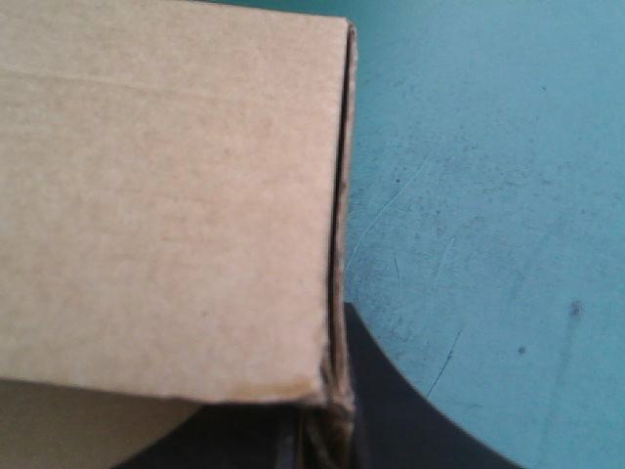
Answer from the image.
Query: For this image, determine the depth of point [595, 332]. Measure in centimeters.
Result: 25.3 centimeters
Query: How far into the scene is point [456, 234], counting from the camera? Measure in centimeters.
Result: 27.9 centimeters
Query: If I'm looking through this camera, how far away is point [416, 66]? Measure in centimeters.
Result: 32.9 centimeters
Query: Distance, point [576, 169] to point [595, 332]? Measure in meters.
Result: 0.096 meters
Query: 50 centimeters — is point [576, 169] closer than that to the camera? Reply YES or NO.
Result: YES
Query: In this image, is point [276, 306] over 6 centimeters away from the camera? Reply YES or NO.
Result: YES
